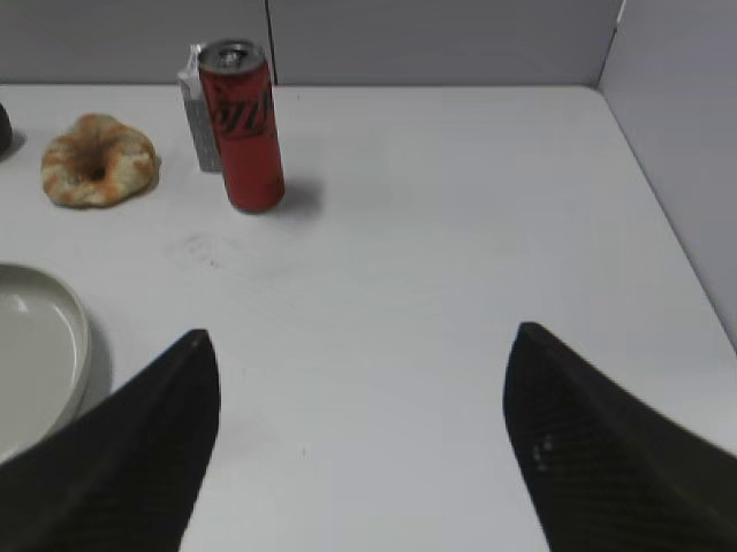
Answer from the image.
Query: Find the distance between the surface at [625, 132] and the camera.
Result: 62.6 centimeters
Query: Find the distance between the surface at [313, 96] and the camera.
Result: 68.4 centimeters
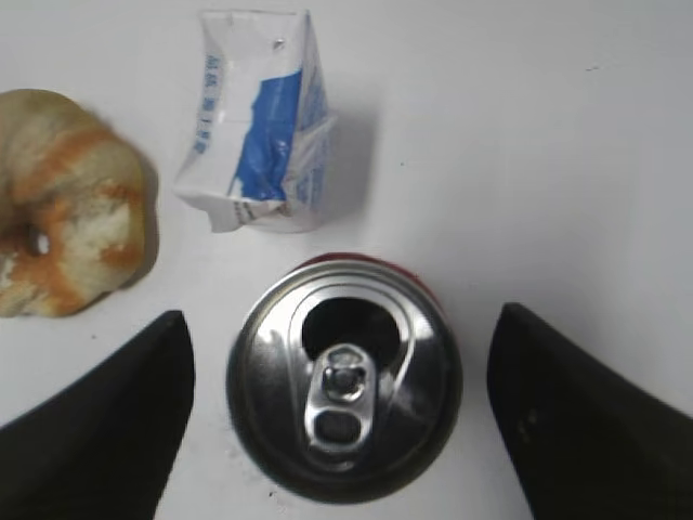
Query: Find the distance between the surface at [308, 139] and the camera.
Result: 19.4 centimeters
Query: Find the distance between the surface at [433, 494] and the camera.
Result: 26.0 centimeters
